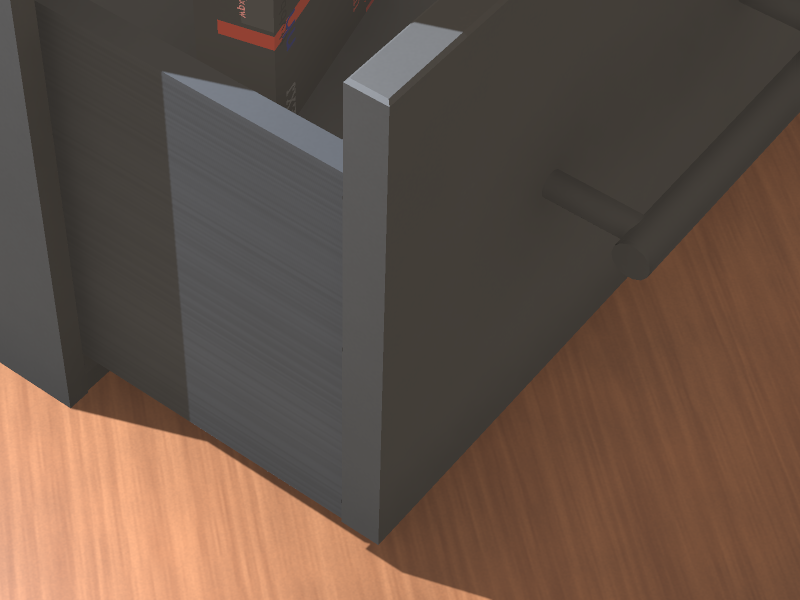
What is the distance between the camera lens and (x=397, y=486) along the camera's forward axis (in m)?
0.550

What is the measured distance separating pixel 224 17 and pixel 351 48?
7.0cm

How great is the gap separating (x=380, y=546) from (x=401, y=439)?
4.5 centimetres

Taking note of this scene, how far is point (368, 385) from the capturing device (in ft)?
1.685

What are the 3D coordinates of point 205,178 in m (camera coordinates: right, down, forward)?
(-0.045, -0.028, 0.506)

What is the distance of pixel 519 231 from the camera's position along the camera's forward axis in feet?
1.755

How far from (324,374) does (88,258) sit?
0.079 m

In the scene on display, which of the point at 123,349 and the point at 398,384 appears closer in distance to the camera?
the point at 398,384

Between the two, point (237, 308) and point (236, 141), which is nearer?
point (236, 141)

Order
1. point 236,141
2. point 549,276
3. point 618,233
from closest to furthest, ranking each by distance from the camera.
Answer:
point 236,141 → point 618,233 → point 549,276

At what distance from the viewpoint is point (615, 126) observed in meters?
0.555

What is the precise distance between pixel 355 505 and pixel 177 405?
0.207ft

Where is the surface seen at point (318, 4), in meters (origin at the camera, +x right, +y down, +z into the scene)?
(-0.024, -0.088, 0.646)

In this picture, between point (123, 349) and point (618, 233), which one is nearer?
point (618, 233)

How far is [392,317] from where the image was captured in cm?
49.5

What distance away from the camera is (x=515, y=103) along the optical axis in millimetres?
495

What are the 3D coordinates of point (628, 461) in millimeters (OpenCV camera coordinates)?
(62, 44, 590)

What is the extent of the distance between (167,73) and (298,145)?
0.038m

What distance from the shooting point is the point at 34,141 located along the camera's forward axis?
1.711ft

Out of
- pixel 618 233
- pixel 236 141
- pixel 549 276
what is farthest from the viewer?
pixel 549 276

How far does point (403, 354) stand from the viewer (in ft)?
1.677

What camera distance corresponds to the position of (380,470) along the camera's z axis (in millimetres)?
535

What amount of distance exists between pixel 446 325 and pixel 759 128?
9.5cm
